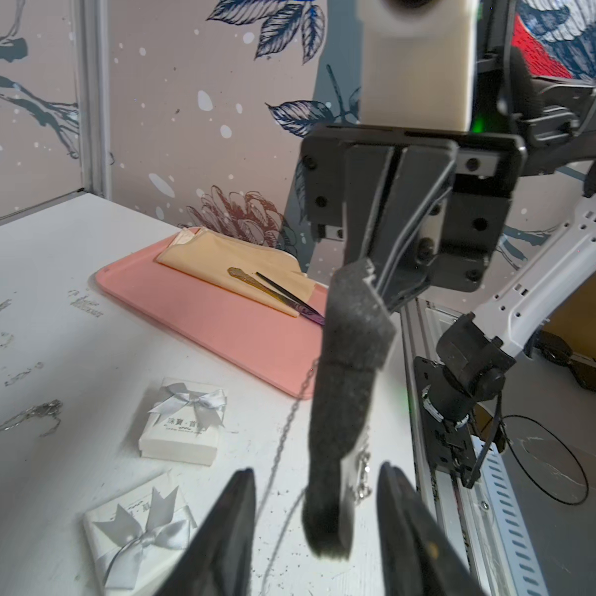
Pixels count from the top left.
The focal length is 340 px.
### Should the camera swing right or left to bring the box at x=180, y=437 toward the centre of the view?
left

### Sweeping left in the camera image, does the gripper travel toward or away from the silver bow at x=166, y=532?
toward

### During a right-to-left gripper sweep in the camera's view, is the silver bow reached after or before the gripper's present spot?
after

